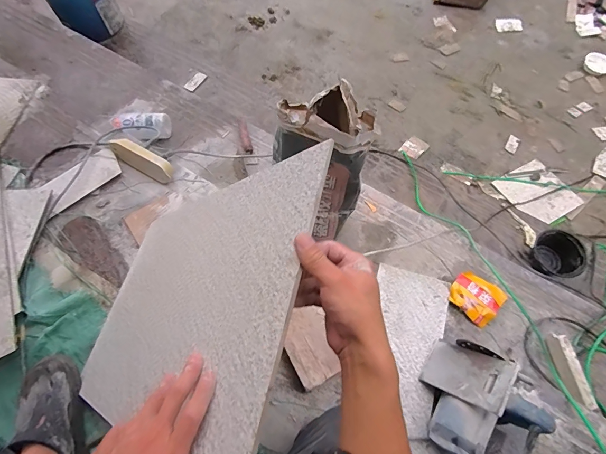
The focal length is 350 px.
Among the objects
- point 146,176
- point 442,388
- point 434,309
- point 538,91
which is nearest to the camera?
point 442,388

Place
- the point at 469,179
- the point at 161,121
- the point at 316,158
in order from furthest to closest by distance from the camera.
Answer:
the point at 469,179
the point at 161,121
the point at 316,158

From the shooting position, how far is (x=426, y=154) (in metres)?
1.710

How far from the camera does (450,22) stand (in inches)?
82.21

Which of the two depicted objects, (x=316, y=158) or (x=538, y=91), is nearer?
(x=316, y=158)

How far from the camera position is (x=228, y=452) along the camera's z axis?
1.037ft

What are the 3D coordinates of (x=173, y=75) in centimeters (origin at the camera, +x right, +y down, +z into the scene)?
(-60.7, -71.0, 163.6)

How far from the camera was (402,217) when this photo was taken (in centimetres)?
111.5

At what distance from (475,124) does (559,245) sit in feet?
2.640

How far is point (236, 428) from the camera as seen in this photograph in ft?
1.059

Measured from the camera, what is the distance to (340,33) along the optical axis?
2.025 metres

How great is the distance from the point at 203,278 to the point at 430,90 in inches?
71.23

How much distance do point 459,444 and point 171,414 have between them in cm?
51.3

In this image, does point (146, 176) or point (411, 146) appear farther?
point (411, 146)

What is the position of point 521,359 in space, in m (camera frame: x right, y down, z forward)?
(0.581, 0.354, 0.927)

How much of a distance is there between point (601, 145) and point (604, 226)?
46.7 cm

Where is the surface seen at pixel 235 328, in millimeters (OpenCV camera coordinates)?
(-77, 116, 398)

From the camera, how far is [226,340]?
1.310 feet

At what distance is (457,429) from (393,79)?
1.751m

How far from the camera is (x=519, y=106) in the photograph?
1.837m

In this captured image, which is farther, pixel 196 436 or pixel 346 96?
pixel 346 96

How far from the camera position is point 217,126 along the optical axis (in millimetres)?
1287

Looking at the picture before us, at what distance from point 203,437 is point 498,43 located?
2.446 m
